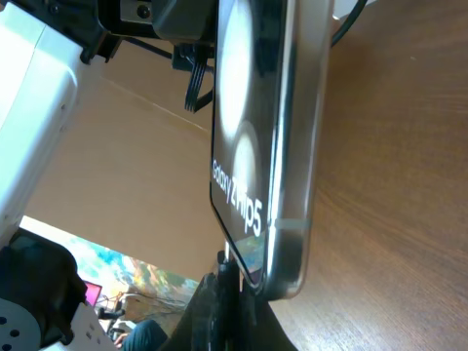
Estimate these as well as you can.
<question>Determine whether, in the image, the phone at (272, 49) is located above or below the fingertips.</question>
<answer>above</answer>
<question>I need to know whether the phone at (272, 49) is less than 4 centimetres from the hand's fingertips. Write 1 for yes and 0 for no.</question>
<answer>0</answer>
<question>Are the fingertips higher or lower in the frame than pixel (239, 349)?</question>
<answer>higher</answer>
